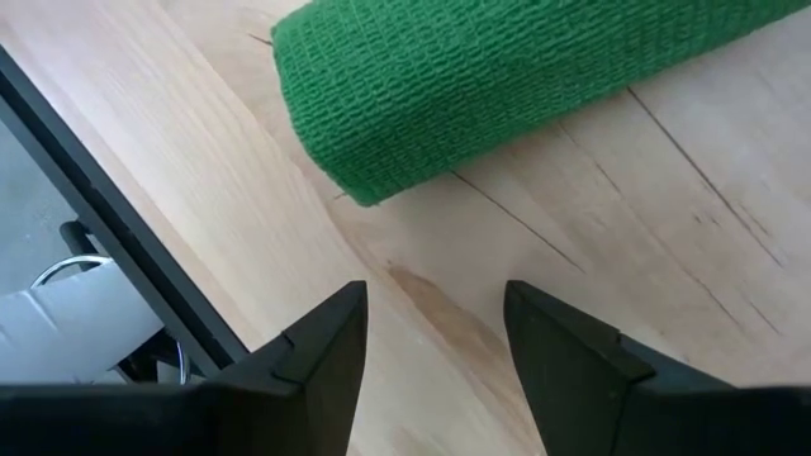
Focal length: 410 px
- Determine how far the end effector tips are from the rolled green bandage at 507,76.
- 6.0 centimeters
